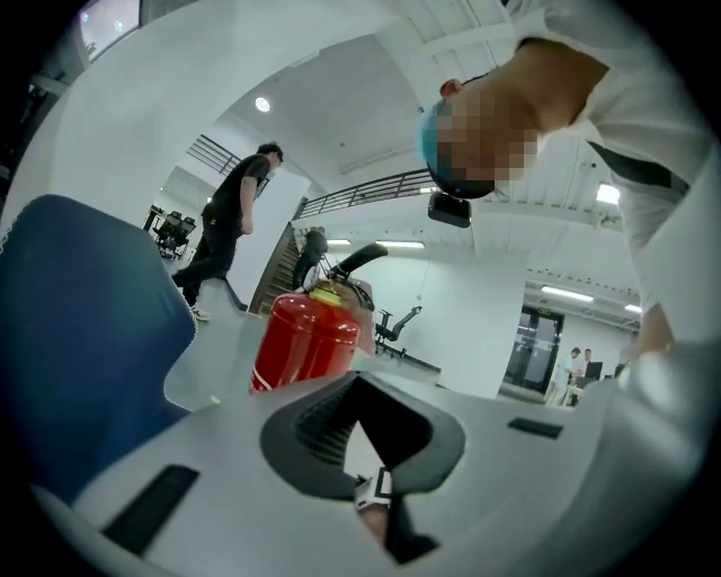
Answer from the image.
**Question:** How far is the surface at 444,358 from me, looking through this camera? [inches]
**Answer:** 101.5in

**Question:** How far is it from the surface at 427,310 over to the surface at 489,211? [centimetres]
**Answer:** 194.9cm

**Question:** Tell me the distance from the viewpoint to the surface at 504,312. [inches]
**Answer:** 88.1in

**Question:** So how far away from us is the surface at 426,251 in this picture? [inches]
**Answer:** 136.2in

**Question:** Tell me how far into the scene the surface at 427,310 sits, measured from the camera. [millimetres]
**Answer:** 3057mm

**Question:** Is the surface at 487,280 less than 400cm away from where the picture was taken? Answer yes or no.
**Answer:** yes

